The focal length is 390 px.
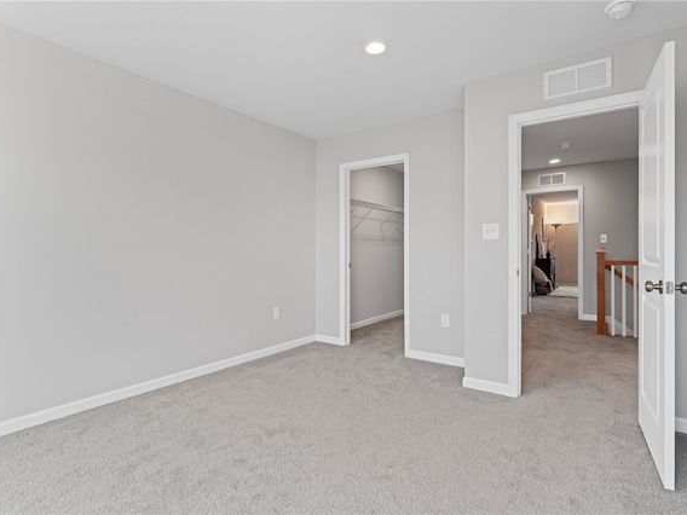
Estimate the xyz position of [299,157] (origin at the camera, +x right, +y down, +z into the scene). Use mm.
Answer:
(-489, -1111, 4408)

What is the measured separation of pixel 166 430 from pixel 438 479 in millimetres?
1564

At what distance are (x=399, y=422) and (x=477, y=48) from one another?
2.42 meters

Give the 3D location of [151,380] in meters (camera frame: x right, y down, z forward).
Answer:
(-1.45, 0.93, 3.02)

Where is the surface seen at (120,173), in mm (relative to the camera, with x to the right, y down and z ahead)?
(-1586, -598, 2849)

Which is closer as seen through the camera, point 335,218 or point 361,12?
point 361,12

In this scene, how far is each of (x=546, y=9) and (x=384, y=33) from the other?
892mm

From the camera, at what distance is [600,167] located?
19.0ft

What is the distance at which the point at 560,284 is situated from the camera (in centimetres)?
1144

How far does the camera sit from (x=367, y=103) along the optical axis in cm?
348

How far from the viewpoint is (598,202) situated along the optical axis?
5.84 m

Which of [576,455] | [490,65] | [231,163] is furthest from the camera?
[231,163]

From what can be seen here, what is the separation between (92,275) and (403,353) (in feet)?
9.16

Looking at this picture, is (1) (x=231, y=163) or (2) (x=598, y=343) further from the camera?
(2) (x=598, y=343)

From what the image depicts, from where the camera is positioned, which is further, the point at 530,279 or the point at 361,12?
the point at 530,279

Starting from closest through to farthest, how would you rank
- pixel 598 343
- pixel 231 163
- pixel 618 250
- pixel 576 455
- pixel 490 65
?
pixel 576 455, pixel 490 65, pixel 231 163, pixel 598 343, pixel 618 250

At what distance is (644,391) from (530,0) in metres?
2.22

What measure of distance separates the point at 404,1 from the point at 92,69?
2.11 meters

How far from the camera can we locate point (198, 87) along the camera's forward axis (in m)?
3.16

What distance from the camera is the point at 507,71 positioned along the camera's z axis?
2.82 meters

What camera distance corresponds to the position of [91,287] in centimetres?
268

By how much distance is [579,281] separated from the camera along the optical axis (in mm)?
5938

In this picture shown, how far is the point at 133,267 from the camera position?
9.57 feet
